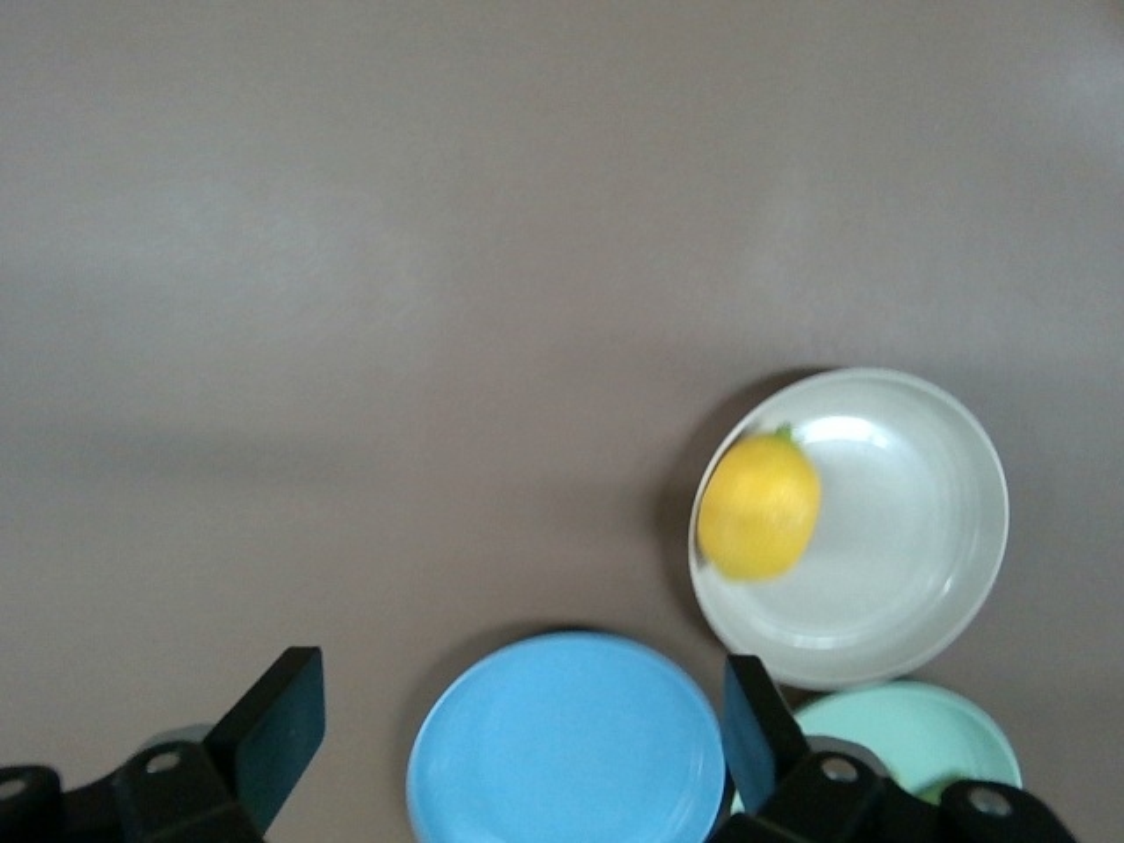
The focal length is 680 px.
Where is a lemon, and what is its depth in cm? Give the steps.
Position in the image: (759, 506)
Opposite edges: (749, 581), (770, 435)
Span in pixels = √((770 − 749)² + (581 − 435)²) = 148 px
Real span ≈ 8.4 cm
Depth = focal length × real span / span in pixels = 680 × 8.4 / 148 = 38.6 cm
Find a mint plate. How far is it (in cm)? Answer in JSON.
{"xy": [914, 727], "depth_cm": 45.6}
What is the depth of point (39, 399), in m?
0.389
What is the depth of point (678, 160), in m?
0.392
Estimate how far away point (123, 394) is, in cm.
39.2
